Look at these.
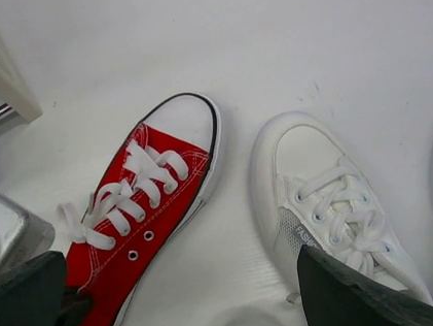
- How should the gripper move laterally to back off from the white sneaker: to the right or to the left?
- Left.
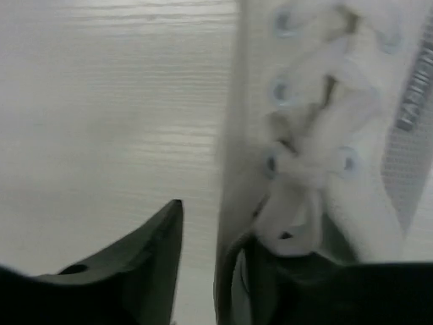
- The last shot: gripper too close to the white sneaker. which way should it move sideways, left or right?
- Left.
